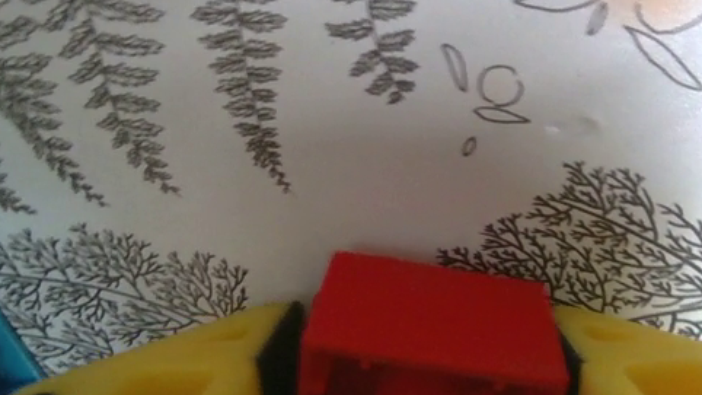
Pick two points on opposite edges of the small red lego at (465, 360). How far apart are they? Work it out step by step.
Real size ~ 3.4 cm
Endpoints: (300, 360), (564, 360)
Size in pixels = 564 - 300 = 264 px
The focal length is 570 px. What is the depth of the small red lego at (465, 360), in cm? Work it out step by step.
Distance from the camera = focal length * real size / size in pixels = 570 * 3.4 / 264 = 7.3 cm
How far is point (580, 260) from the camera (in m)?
0.086
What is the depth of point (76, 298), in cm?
9.7
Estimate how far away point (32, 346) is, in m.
0.102
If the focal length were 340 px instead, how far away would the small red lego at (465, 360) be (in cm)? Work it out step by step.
Distance from the camera = focal length * real size / size in pixels = 340 * 3.4 / 264 = 4.4 cm
